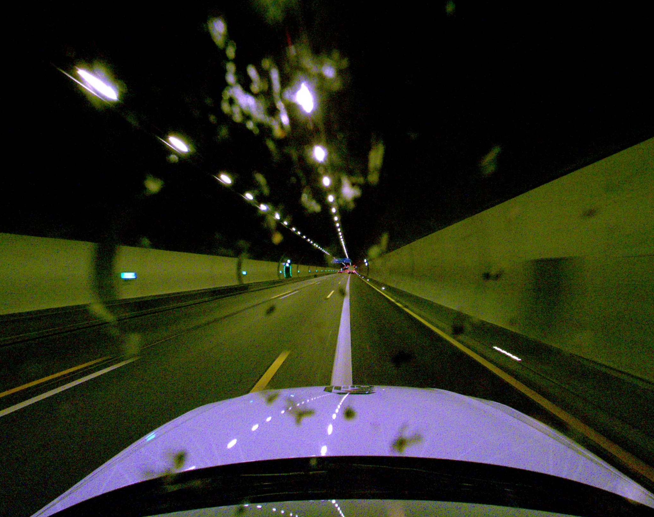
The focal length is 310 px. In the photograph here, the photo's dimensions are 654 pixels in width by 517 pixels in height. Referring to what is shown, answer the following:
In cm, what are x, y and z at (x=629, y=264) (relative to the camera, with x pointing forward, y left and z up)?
(405, -423, -7)

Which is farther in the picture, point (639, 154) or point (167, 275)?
point (167, 275)

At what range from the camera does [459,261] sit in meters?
10.7

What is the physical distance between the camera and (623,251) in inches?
162

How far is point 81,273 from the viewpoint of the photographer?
612 inches

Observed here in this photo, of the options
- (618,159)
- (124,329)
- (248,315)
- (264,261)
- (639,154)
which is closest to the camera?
(639,154)

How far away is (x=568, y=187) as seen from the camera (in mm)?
5078

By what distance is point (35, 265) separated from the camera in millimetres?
13413

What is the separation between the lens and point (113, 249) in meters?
17.5

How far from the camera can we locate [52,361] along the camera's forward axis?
5472mm

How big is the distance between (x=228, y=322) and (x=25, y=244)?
1000cm

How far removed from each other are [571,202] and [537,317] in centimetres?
224

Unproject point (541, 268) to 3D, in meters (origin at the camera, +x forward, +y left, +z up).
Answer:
(5.99, -4.36, -0.20)

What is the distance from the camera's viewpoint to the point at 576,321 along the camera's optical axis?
15.7 ft

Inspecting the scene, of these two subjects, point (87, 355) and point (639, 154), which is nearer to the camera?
point (639, 154)

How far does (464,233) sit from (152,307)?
1156 cm

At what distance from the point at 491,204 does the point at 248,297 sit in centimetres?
1463

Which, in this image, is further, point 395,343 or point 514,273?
point 514,273

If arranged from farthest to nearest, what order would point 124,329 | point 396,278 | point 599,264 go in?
point 396,278 > point 124,329 > point 599,264

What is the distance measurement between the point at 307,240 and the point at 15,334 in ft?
170

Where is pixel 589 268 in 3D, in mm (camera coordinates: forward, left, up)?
(4733, -4260, -164)

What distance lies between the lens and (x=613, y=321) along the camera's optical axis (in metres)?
4.17

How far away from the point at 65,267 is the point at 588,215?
18978 millimetres
